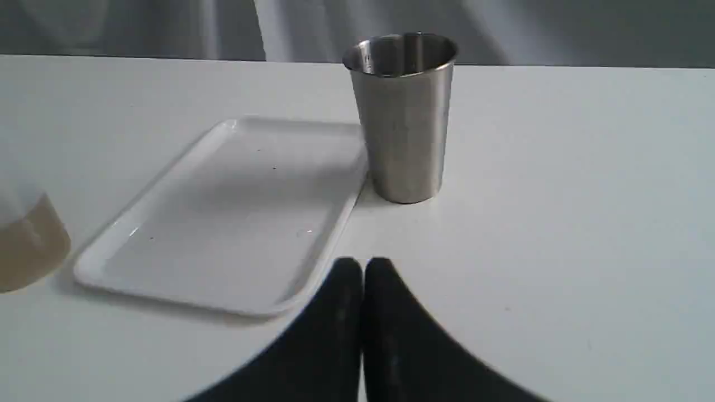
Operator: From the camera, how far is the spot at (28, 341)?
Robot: around 12.7 inches
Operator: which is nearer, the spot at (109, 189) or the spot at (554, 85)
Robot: the spot at (109, 189)
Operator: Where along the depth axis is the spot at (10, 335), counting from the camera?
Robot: around 12.9 inches
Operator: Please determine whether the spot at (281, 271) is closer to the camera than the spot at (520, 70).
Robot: yes
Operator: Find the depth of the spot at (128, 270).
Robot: around 14.6 inches
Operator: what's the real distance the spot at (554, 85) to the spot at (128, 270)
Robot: around 19.7 inches
